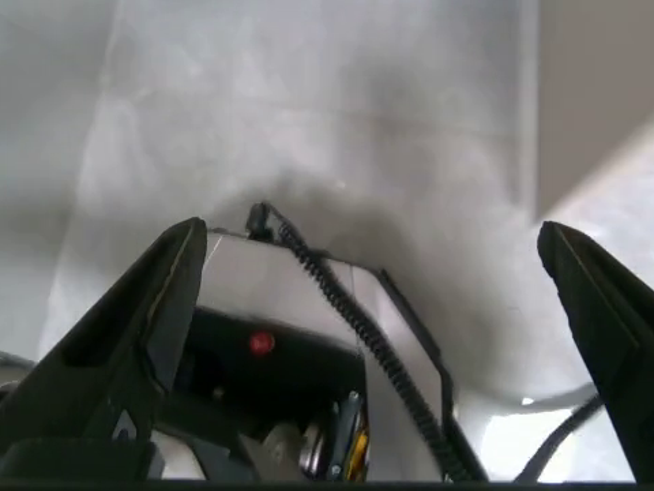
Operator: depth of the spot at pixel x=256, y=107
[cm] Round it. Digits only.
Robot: 85
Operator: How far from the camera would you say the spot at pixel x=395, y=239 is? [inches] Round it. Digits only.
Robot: 29
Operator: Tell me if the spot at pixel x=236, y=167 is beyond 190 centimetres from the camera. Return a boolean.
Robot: false
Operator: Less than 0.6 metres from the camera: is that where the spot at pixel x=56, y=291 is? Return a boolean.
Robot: false
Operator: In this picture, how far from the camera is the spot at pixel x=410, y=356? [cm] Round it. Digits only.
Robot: 48
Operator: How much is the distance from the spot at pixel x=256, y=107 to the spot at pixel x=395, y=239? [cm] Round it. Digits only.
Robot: 38
